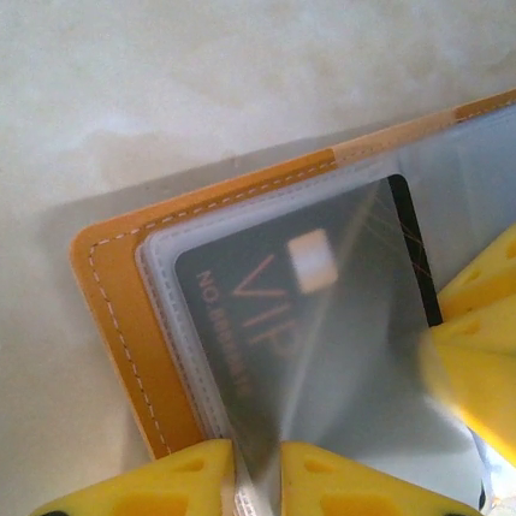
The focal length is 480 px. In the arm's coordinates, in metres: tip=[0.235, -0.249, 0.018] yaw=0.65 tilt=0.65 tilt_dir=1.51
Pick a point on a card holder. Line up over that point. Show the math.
Card holder: at (119, 325)
Where the gripper would land: (254, 465)
Error right in the image ≈ -0.026 m
Error up in the image ≈ 0.029 m
Image right, in the arm's axes = (cos(yaw), sin(yaw)) = (cos(0.65), sin(0.65)) = (0.796, 0.605)
Image up, in the arm's axes = (-sin(yaw), cos(yaw)) = (-0.605, 0.796)
Move = error right * image right + error up * image up = -0.026 * (0.796, 0.605) + 0.029 * (-0.605, 0.796) = (-0.038, 0.007) m
Goal = tip + move = (0.235, -0.249) + (-0.038, 0.007) = (0.197, -0.242) m
Length of the move = sqrt((-0.038)^2 + 0.007^2) = 0.039 m
Lined up to begin with (within 0.02 m)? 0.039 >= 0.02, so no
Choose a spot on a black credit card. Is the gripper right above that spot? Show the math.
Black credit card: at (272, 325)
Where the gripper would land: (254, 465)
Error right in the image ≈ 0.003 m
Error up in the image ≈ 0.028 m
Image right, in the arm's axes = (cos(yaw), sin(yaw)) = (cos(0.65), sin(0.65)) = (0.796, 0.605)
Image up, in the arm's axes = (-sin(yaw), cos(yaw)) = (-0.605, 0.796)
Move = error right * image right + error up * image up = 0.003 * (0.796, 0.605) + 0.028 * (-0.605, 0.796) = (-0.015, 0.024) m
Goal = tip + move = (0.235, -0.249) + (-0.015, 0.024) = (0.220, -0.225) m
Length of the move = sqrt((-0.015)^2 + 0.024^2) = 0.028 m
Lined up (within 0.02 m)? 0.028 >= 0.02, so no
